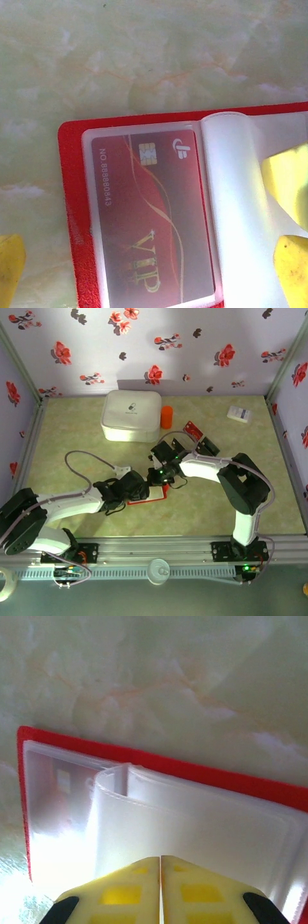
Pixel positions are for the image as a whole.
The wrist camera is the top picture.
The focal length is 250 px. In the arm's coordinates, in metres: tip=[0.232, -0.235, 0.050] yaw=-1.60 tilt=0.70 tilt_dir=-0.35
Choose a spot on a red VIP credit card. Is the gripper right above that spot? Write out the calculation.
Red VIP credit card: pixel (146, 219)
Going straight down, the gripper lands at: (134, 223)
Error right in the image ≈ 0.005 m
Error up in the image ≈ 0.002 m
Image right, in the arm's axes = (cos(yaw), sin(yaw)) = (cos(-1.60), sin(-1.60)) = (-0.029, -1.000)
Image up, in the arm's axes = (-sin(yaw), cos(yaw)) = (1.000, -0.029)
Move = error right × image right + error up × image up = 0.005 × (-0.029, -1.000) + 0.002 × (1.000, -0.029) = (0.002, -0.005) m
Goal = tip + move = (0.232, -0.235) + (0.002, -0.005) = (0.234, -0.240) m
Distance to move = √(0.002² + (-0.005)²) = 0.005 m
Lined up (within 0.02 m)? 0.005 < 0.02, so yes
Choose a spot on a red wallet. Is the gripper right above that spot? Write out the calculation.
Red wallet: pixel (71, 212)
Going straight down, the gripper lands at: (134, 223)
Error right in the image ≈ -0.030 m
Error up in the image ≈ 0.005 m
Image right, in the arm's axes = (cos(yaw), sin(yaw)) = (cos(-1.60), sin(-1.60)) = (-0.029, -1.000)
Image up, in the arm's axes = (-sin(yaw), cos(yaw)) = (1.000, -0.029)
Move = error right × image right + error up × image up = -0.030 × (-0.029, -1.000) + 0.005 × (1.000, -0.029) = (0.006, 0.030) m
Goal = tip + move = (0.232, -0.235) + (0.006, 0.030) = (0.238, -0.205) m
Distance to move = √(0.006² + 0.030²) = 0.031 m
Lined up (within 0.02 m)? 0.031 ≥ 0.02, so no
